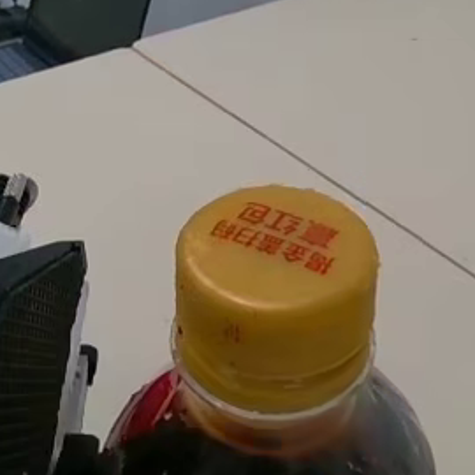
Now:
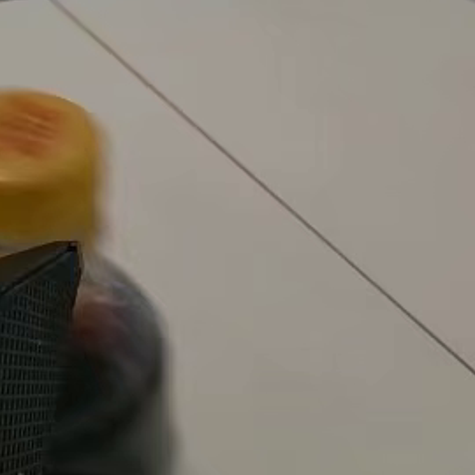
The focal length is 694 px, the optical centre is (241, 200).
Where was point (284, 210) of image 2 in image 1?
[414, 239]
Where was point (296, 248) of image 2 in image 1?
[436, 279]
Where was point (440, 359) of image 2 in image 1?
out of view
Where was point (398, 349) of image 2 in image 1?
out of view
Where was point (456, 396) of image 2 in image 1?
out of view
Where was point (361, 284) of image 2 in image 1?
out of view
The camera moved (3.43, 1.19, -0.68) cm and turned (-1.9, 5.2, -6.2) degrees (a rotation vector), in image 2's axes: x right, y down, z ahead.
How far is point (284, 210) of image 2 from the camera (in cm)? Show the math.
In image 1: (414, 239)
Lens distortion: small
Without the rotation = (414, 239) rotated by (1.9, -5.2, 6.2) degrees = (344, 230)
Disparity in x = 344 - 284 = 60 px
Pixels from centre = 344 - 241 = 103 px
Depth = (focal length * move right - pixels from centre * move ahead) / disparity = (694 * 3.43 - 103 * (-0.68)) / 60 = (2380.42 - (-70.04)) / 60 = 2450.46 / 60 = 40.8 cm
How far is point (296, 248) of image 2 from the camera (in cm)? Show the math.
In image 1: (436, 279)
Lens distortion: small
Without the rotation = (436, 279) rotated by (1.9, -5.2, 6.2) degrees = (361, 271)
Disparity in x = 361 - 296 = 65 px
Pixels from centre = 361 - 241 = 120 px
Depth = (focal length * move right - pixels from centre * move ahead) / disparity = (694 * 3.43 - 120 * (-0.68)) / 65 = (2380.42 - (-81.6)) / 65 = 2462.02 / 65 = 37.9 cm
